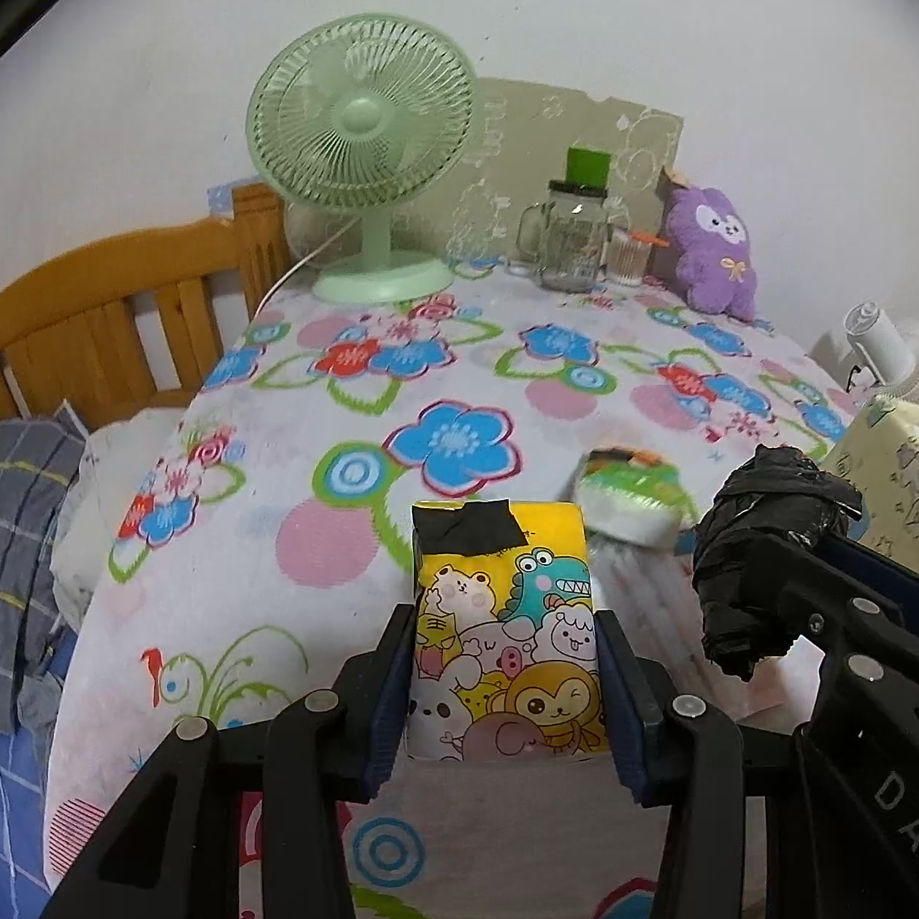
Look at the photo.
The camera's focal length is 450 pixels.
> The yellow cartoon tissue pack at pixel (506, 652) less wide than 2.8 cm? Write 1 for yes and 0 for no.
0
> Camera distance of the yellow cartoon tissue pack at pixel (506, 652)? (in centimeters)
~10.1 cm
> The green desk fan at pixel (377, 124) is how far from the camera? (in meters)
~0.271 m
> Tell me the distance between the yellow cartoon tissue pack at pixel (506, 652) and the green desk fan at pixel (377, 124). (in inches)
~16.1 in
